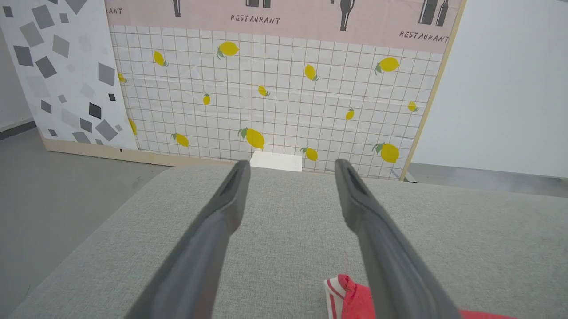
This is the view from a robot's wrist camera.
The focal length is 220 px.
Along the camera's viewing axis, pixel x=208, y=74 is 85.1 cm out.
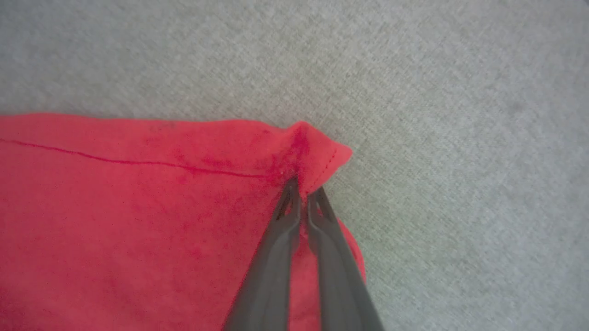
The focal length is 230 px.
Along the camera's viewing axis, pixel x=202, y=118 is 10.5 cm out.
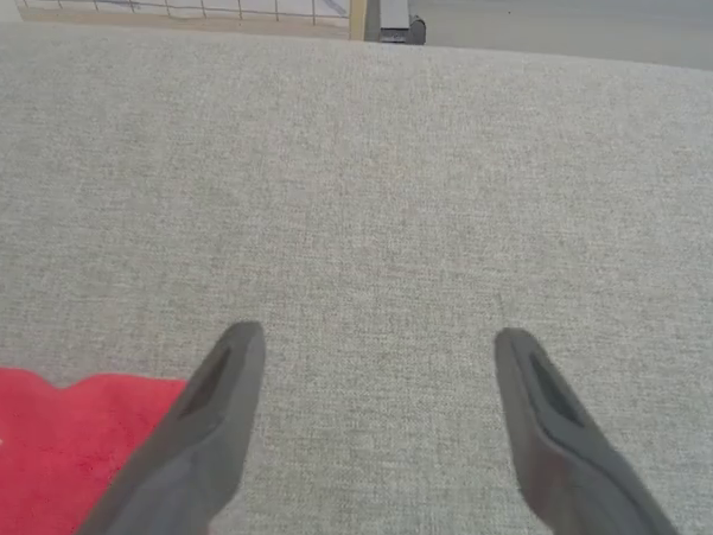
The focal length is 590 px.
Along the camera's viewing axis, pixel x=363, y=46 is 30.5 cm out.
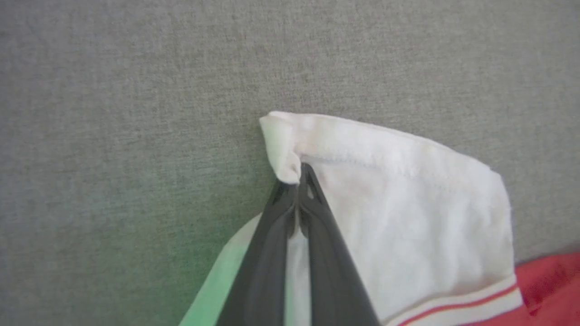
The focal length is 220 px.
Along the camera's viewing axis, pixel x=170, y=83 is 8.5 cm out.
